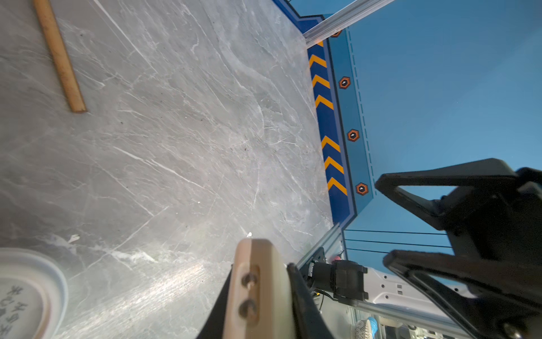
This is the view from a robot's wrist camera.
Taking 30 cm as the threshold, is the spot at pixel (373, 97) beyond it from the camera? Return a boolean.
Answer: True
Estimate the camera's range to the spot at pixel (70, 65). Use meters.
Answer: ~0.184 m.
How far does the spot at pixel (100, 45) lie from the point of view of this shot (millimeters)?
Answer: ~216 mm.
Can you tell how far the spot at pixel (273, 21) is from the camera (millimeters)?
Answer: ~564 mm.
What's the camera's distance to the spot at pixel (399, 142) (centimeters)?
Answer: ~65.7 cm.
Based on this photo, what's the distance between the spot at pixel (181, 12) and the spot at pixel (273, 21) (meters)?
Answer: ~0.346 m.
